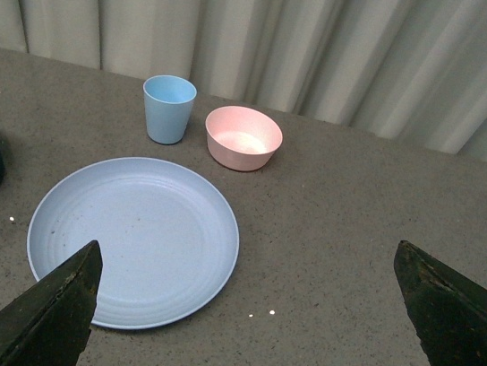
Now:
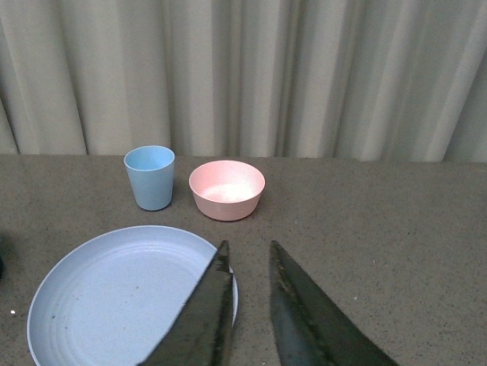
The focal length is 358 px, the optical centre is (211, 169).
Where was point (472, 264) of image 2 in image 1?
[462, 261]
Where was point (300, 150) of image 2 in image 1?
[319, 113]
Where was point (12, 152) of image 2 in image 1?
[21, 49]
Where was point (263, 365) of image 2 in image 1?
[251, 317]
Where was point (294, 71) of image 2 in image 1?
[337, 28]
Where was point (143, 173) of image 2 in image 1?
[161, 104]
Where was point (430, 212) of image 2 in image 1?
[434, 203]
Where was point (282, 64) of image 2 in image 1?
[327, 17]
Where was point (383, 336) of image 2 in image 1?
[367, 312]
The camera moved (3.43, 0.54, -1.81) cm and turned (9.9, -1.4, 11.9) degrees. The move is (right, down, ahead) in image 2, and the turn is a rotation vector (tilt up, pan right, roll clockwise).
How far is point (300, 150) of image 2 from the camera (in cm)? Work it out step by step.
Same point in image 1: (319, 113)
Lens distortion: small
With the camera's turn undone = (319, 113) rotated by (-9.9, 1.4, -11.9) degrees = (319, 153)
Shift in x = 319 - 300 = 19 px
Pixels from centre = 319 - 211 = 108 px
Depth = (focal length * move right - pixels from centre * move ahead) / shift = (358 * 3.43 - 108 * (-1.81)) / 19 = (1227.94 - (-195.48)) / 19 = 1423.42 / 19 = 74.9 cm
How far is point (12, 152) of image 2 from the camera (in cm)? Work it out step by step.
Same point in image 1: (21, 49)
Lens distortion: small
With the camera's turn undone = (21, 49) rotated by (-9.9, 1.4, -11.9) degrees = (24, 154)
Shift in x = 24 - 12 = 12 px
Pixels from centre = 24 - 211 = -187 px
Depth = (focal length * move right - pixels from centre * move ahead) / shift = (358 * 3.43 - (-187) * (-1.81)) / 12 = (1227.94 - 338.47) / 12 = 889.47 / 12 = 74.1 cm
